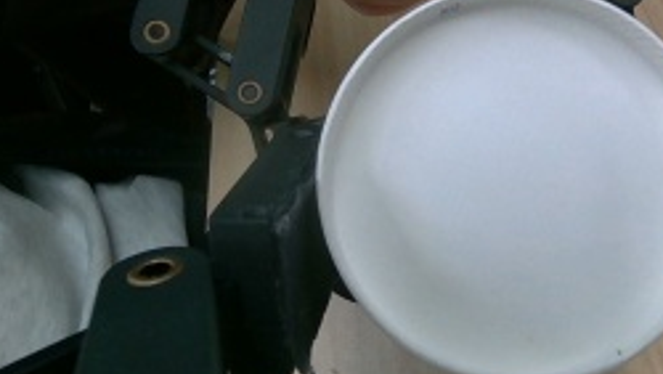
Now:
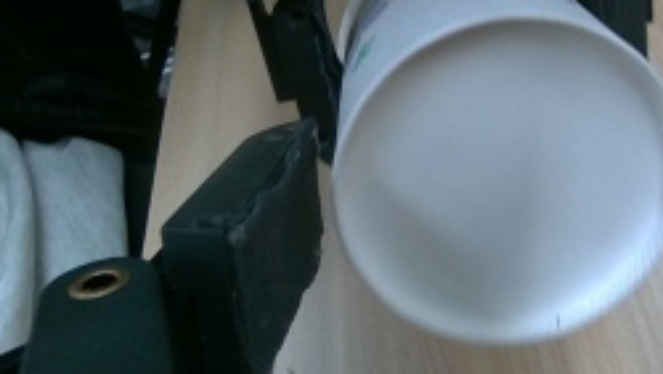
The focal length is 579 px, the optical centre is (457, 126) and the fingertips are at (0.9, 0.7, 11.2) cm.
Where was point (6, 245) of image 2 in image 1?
[90, 279]
